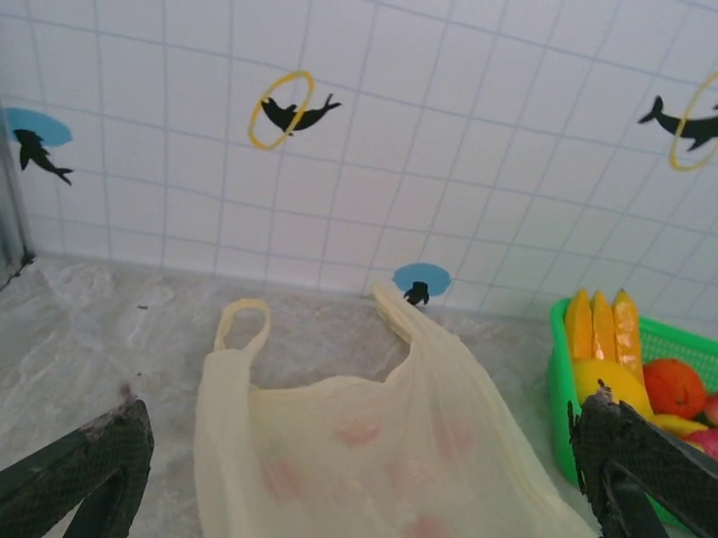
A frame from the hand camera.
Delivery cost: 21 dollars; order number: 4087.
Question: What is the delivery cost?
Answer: 21 dollars.

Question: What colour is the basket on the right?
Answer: The basket is green.

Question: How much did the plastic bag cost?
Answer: I can't tell the bag's cost from the photo.

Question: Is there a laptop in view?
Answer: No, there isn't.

Question: From the camera's point of view, how much farther is point (276, 129) than the bag seen at (359, 432)? Answer in cm. Return JSON.
Answer: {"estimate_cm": 7.9}

